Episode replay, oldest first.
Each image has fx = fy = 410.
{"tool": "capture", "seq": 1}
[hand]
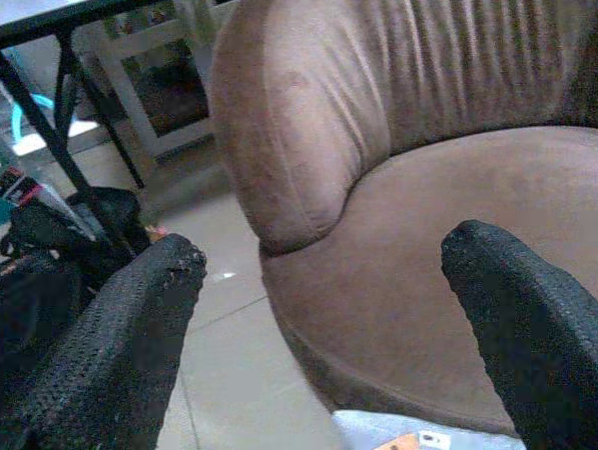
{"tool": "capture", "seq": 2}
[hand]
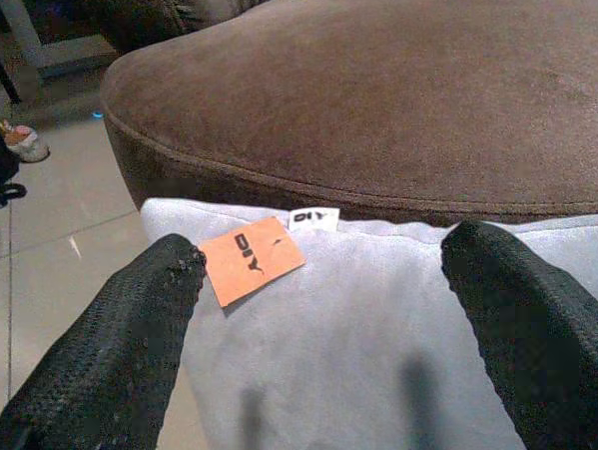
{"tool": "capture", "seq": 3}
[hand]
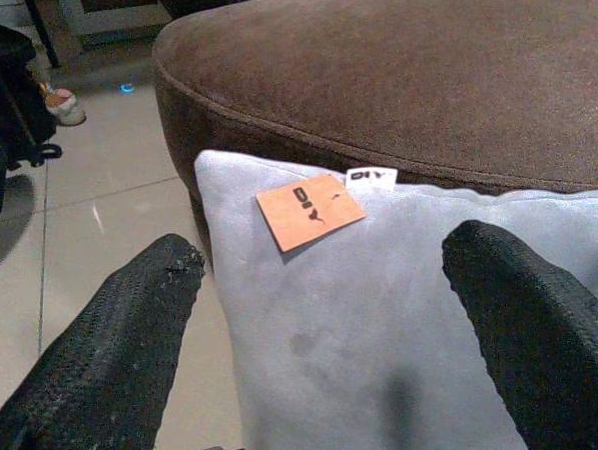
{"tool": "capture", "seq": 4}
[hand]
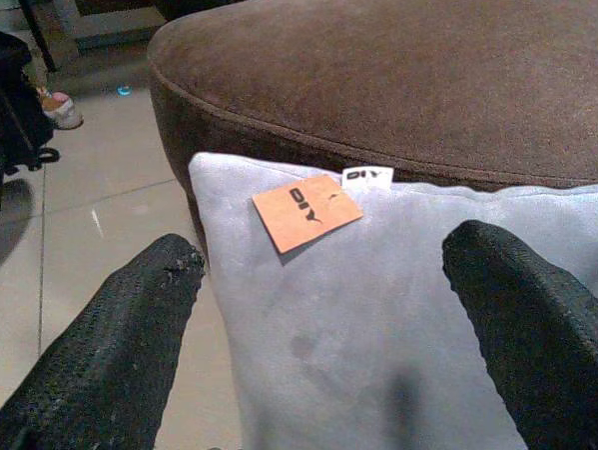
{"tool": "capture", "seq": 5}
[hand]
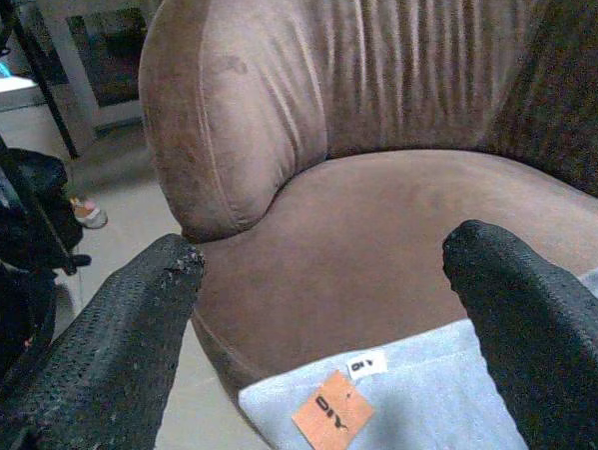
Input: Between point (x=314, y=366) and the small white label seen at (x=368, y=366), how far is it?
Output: 42 millimeters
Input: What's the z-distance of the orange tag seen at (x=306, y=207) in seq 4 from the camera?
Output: 239 millimeters
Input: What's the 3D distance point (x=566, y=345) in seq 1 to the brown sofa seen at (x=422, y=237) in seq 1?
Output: 547 millimeters
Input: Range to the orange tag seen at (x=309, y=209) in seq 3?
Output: 238 millimeters
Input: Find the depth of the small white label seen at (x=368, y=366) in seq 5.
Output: 284 millimeters
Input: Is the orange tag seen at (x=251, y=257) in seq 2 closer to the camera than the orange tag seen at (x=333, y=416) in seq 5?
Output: Yep
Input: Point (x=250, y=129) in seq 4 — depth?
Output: 317 millimeters
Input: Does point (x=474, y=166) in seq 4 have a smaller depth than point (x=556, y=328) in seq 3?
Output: Nope
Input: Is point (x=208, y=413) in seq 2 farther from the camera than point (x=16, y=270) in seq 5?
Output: Nope
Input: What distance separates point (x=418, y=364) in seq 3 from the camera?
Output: 204 millimeters
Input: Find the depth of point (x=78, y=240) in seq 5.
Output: 1177 millimeters
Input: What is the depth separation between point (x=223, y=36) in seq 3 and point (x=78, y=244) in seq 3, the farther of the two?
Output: 384 millimeters
